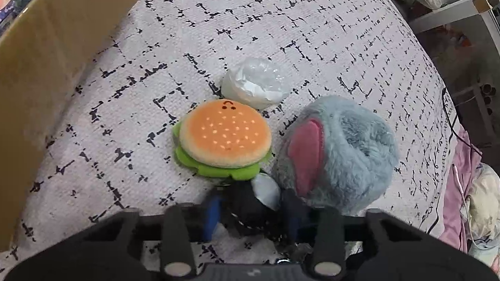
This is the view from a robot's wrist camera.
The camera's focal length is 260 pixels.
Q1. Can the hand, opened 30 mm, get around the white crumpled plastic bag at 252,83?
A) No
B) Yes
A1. A)

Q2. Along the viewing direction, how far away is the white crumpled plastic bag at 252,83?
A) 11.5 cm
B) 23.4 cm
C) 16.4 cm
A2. C)

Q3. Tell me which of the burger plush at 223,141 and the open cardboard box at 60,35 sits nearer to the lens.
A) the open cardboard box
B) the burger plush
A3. A)

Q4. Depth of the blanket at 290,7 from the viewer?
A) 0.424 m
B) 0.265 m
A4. B)

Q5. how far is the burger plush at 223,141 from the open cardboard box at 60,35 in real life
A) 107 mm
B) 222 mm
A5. A)

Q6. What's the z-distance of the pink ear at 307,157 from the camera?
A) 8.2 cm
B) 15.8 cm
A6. B)

